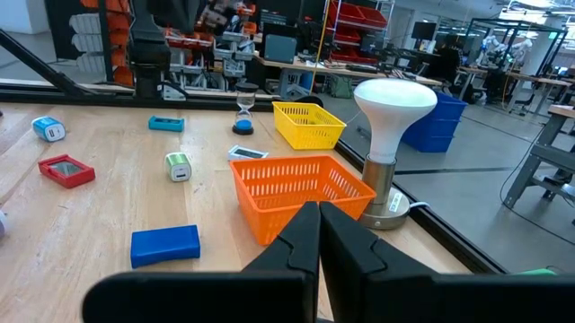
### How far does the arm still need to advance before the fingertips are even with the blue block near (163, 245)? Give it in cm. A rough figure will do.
Around 13 centimetres.

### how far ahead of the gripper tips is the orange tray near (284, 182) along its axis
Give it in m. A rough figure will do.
Around 0.27 metres.

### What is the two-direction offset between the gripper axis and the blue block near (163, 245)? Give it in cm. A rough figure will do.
Shift 13 centimetres left and 11 centimetres down.

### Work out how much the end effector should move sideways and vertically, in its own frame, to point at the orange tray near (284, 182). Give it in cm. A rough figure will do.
Left by 1 centimetre, down by 11 centimetres.

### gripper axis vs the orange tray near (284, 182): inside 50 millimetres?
No.

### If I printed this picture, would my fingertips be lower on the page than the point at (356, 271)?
No.

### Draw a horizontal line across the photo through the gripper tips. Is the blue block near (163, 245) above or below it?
The blue block near (163, 245) appears below the gripper tips in the photo.

